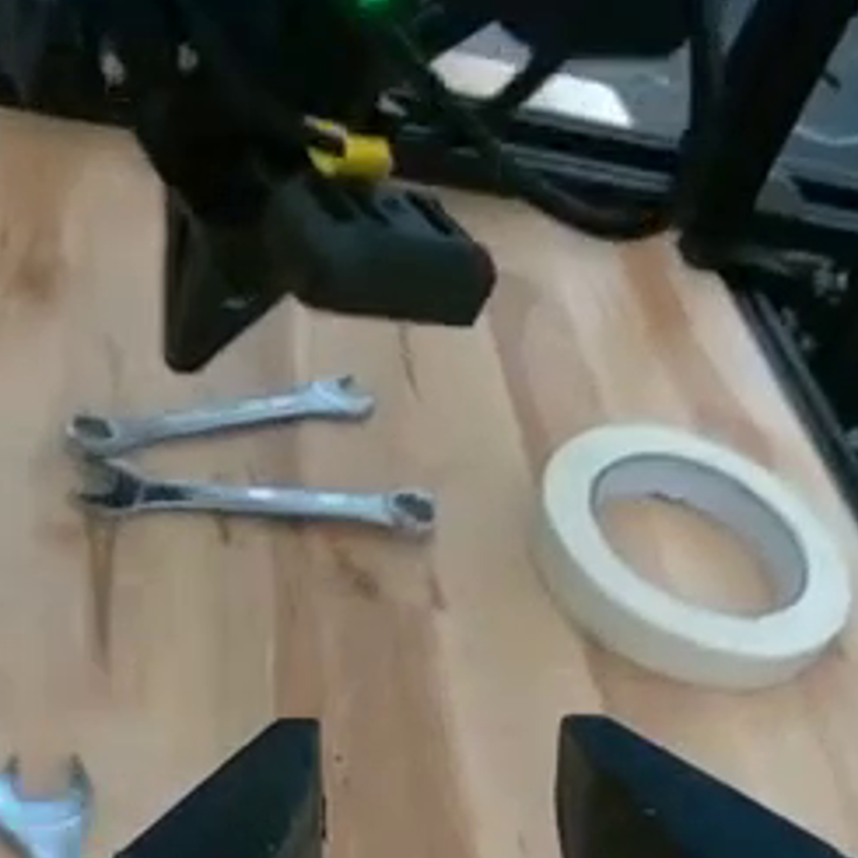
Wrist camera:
* **greater camera distance (the small silver wrench at (40, 824), the tape roll at (632, 460)):** The tape roll
* **object width the tape roll at (632, 460):** 109 mm
* **the small silver wrench at (40, 824)–the tape roll at (632, 460) distance:** 251 mm
